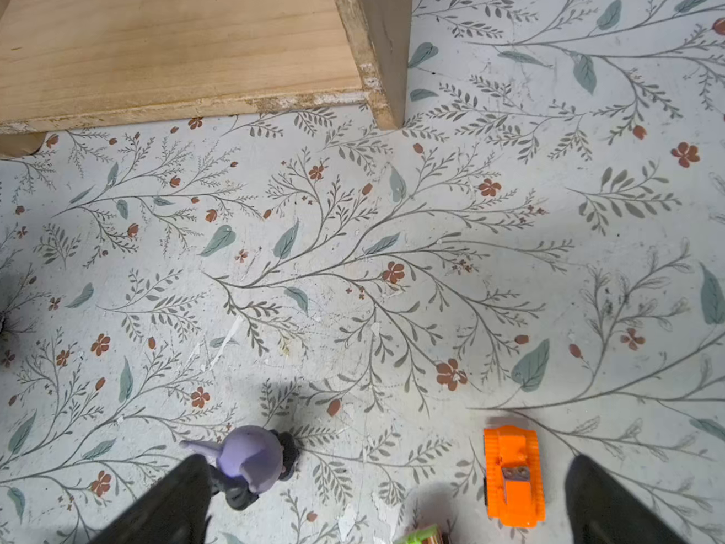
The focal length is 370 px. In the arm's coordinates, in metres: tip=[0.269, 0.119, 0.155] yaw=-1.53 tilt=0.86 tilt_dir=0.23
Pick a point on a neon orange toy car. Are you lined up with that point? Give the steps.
Neon orange toy car: at (513, 476)
Going straight down, the gripper lands at: (436, 439)
Offset right in the picture ≈ 0.041 m
Offset up in the picture ≈ -0.014 m
Picture right, in the arm's axes = (cos(yaw), sin(yaw)) = (cos(-1.53), sin(-1.53)) = (0.041, -0.999)
Picture up, in the arm's axes = (-sin(yaw), cos(yaw)) = (0.999, 0.041)
Move = offset right × picture right + offset up × picture up = 0.041 × (0.041, -0.999) + (-0.014) × (0.999, 0.041) = (-0.012, -0.042) m
New position = tip + move = (0.269, 0.119) + (-0.012, -0.042) = (0.257, 0.077) m
Length of the move = √((-0.012)² + (-0.042)²) = 0.044 m
Lined up (within 0.02 m)? 0.044 ≥ 0.02, so no
